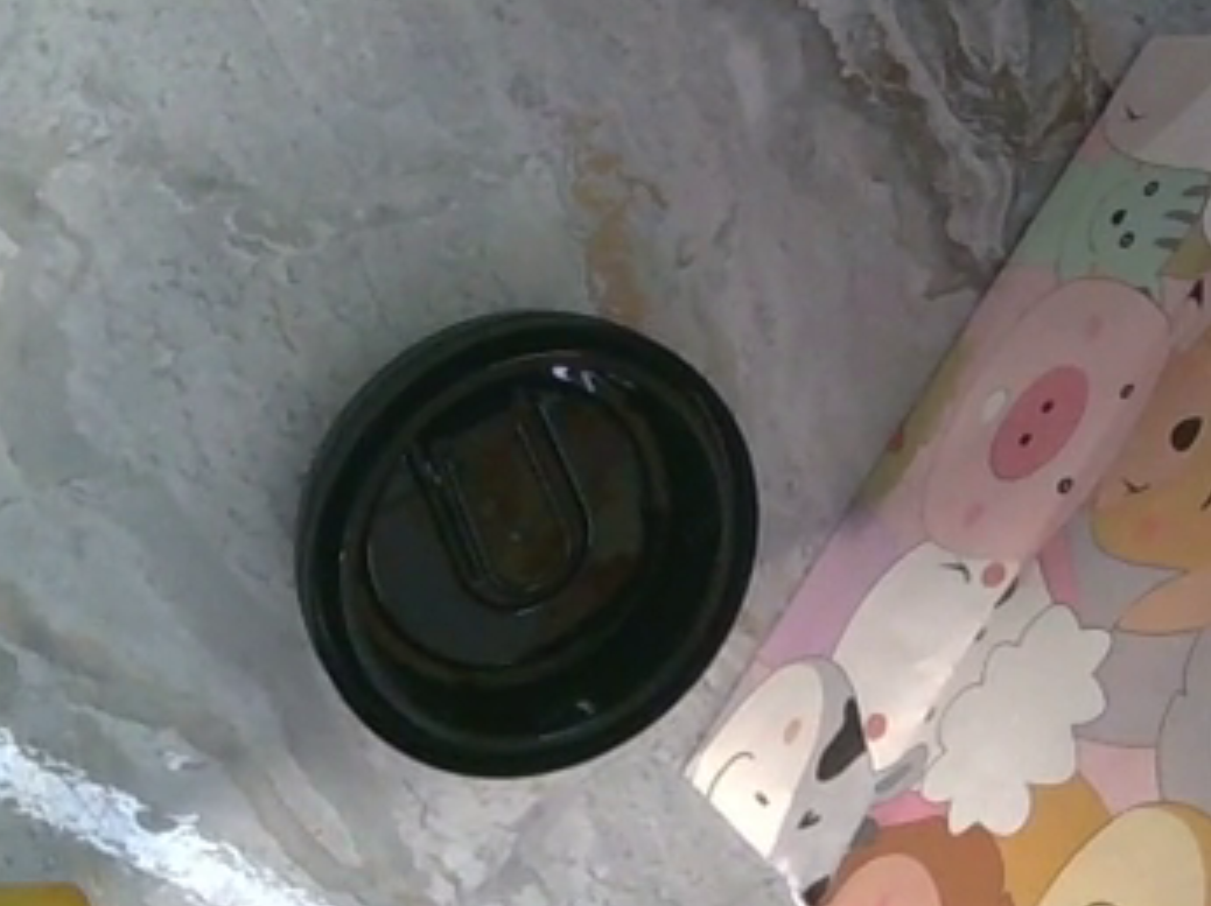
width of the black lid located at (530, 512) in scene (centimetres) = 8.9
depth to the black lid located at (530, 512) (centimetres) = 27.7
